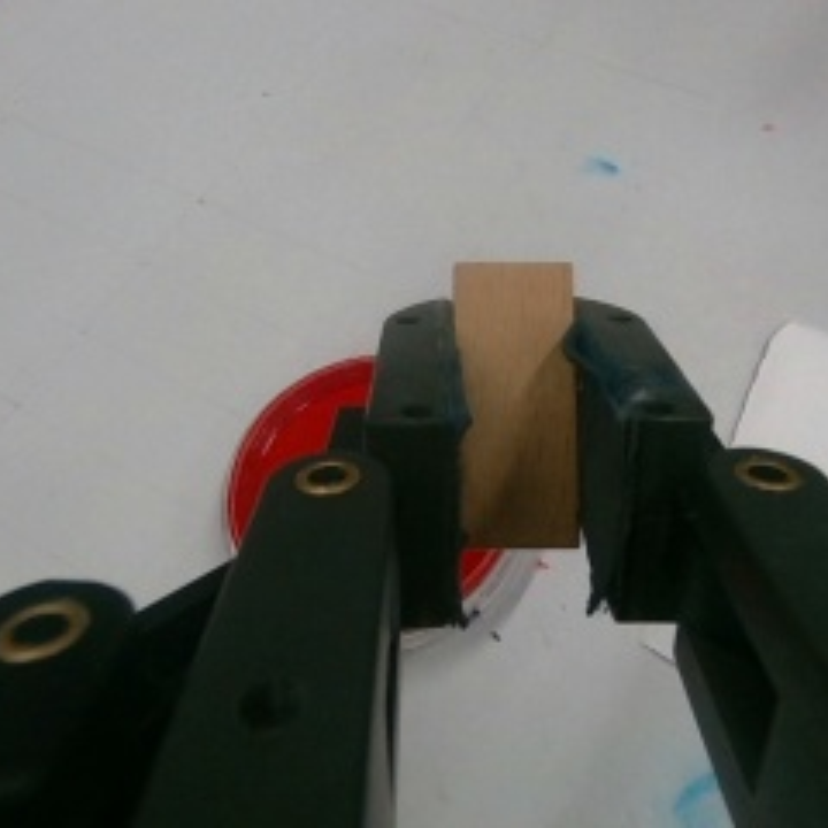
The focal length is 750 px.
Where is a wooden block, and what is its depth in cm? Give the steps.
Pixel: (512, 298)
Opposite edges: (511, 262), (520, 545)
Size in pixels = √((520 − 511)² + (545 − 262)²) = 283 px
Actual size ≈ 3.8 cm
Depth = focal length × actual size ÷ size in pixels = 750 × 3.8 ÷ 283 = 10.1 cm
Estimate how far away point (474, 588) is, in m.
0.182
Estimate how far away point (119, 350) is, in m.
0.233
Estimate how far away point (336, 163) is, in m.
0.262
